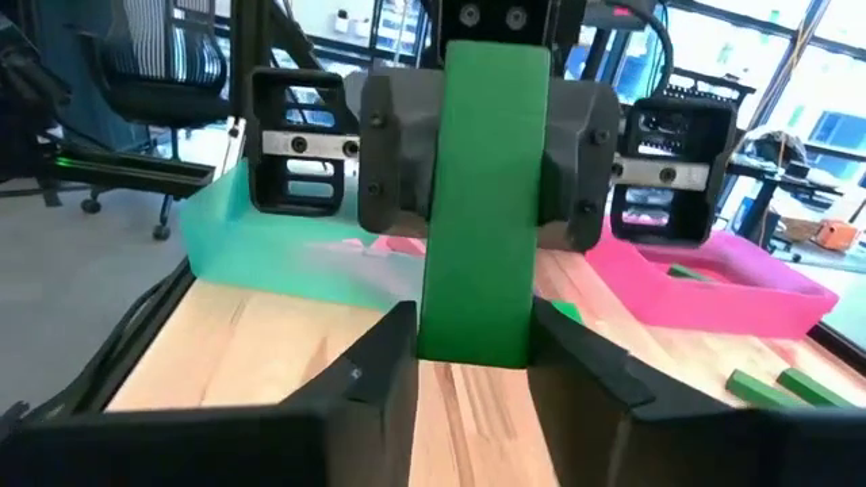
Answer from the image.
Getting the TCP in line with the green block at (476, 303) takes 0.1 inches left and 0.3 inches up.
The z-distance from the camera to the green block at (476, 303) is 4.0 inches.
